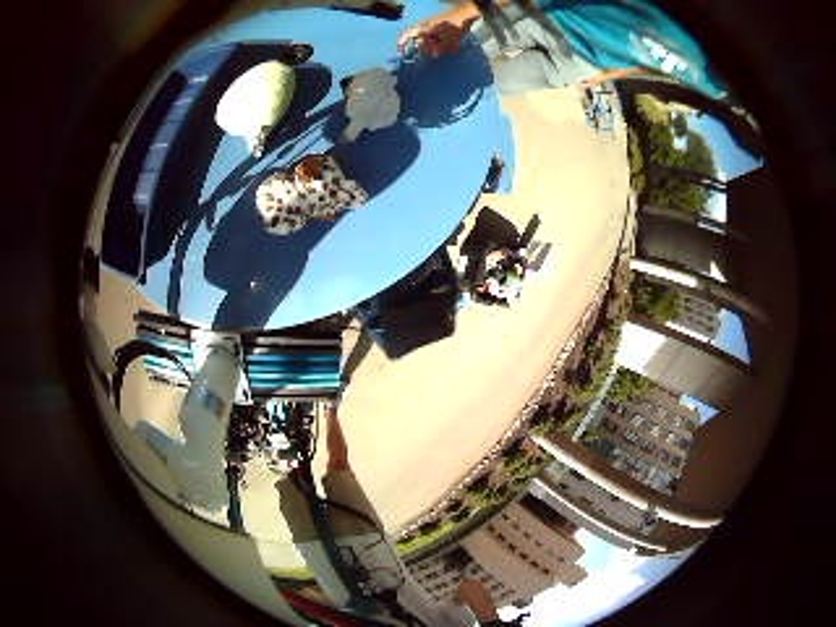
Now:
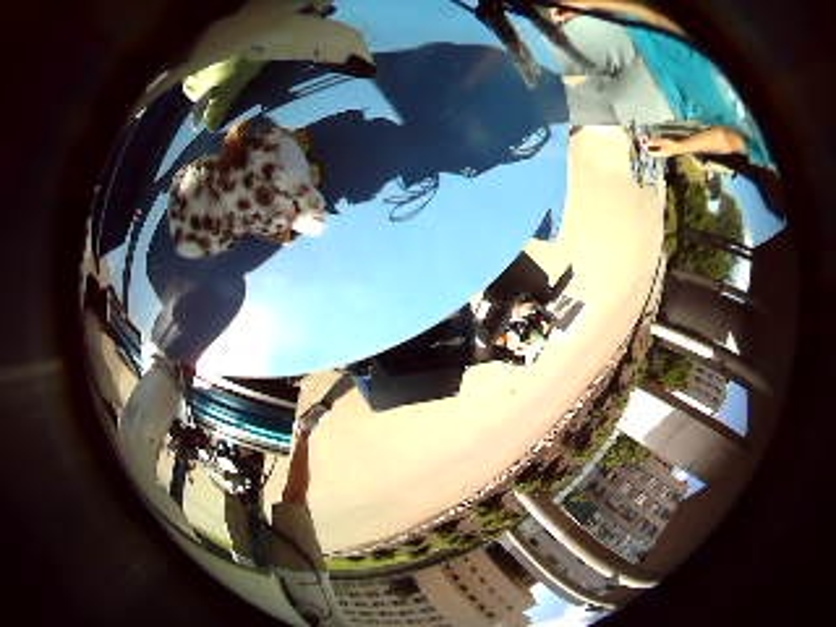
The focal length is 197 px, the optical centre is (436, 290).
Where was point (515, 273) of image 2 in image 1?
[485, 227]
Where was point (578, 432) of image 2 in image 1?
[577, 369]
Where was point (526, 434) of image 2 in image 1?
[528, 377]
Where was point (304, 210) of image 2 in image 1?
[355, 197]
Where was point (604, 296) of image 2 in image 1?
[575, 236]
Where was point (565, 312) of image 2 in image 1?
[536, 254]
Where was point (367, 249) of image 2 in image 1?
[377, 217]
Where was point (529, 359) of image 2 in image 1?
[511, 300]
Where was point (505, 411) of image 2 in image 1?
[503, 355]
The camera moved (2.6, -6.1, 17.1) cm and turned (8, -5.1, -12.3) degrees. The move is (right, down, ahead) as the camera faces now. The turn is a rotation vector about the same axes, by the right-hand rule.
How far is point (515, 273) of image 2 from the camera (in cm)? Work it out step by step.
Match in image 1: (485, 227)
Lens distortion: small
With the camera's turn undone = (485, 227) rotated by (-8, 5.1, 12.3) degrees = (512, 268)
Disparity in y = 268 - 273 = -5 px, too small to triangulate
Estimated depth ≈ 130.3 cm
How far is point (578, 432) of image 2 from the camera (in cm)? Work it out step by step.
Match in image 1: (577, 369)
Lens distortion: too large to triangulate
Estimated depth ≈ 370.5 cm
